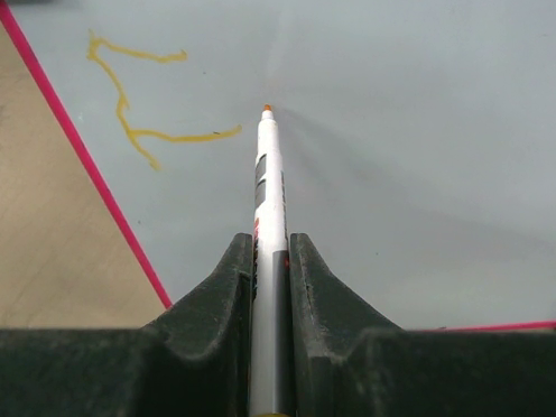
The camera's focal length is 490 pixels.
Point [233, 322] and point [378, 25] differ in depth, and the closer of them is point [233, 322].
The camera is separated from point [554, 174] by 223 mm.
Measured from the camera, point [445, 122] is 207 mm away.
